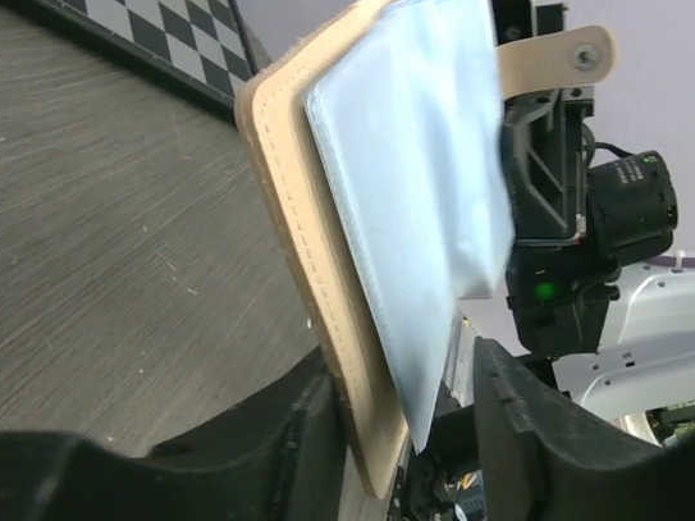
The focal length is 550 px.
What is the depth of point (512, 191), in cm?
22.9
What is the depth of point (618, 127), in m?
0.688
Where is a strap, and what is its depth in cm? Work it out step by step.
Location: (566, 58)
Edge pixels: (553, 33), (562, 87)
Apparent span = √((562 - 553)² + (87 - 33)²) = 55 px
True span ≈ 2.1 cm
Distance from the camera = focal length × true span / apparent span = 550 × 2.1 / 55 = 21.0 cm
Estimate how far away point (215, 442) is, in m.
0.075
